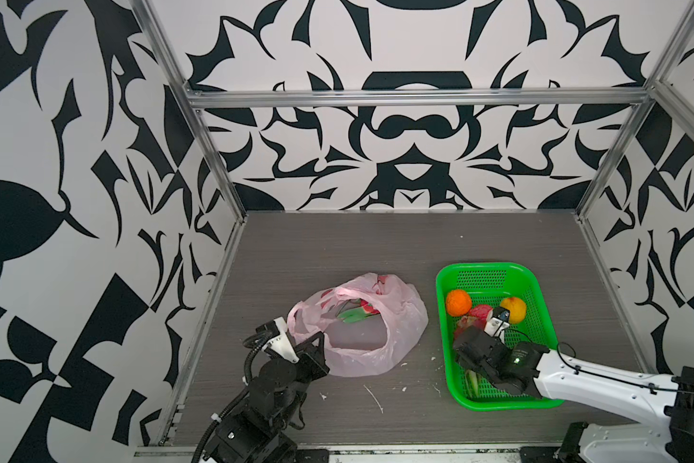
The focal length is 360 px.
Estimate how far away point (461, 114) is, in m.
1.024
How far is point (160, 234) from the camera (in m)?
0.879
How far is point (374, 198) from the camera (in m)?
1.246
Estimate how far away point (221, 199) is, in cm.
119.8
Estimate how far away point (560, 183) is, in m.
1.200
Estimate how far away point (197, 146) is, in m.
1.050
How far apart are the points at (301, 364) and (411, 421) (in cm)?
31.5
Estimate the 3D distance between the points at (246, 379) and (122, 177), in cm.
52.9
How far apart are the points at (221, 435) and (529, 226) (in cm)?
108.7
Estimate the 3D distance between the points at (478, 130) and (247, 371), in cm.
87.6
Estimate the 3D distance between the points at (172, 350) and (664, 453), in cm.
102.5
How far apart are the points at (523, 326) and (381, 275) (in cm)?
40.1
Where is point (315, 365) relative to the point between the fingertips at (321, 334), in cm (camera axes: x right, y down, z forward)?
0.9, 3.5, -10.1
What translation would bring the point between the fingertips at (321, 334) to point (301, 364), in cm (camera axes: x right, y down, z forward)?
-1.5, 3.2, -10.4
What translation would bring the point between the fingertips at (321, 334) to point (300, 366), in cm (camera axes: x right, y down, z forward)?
-1.6, 3.5, -10.8
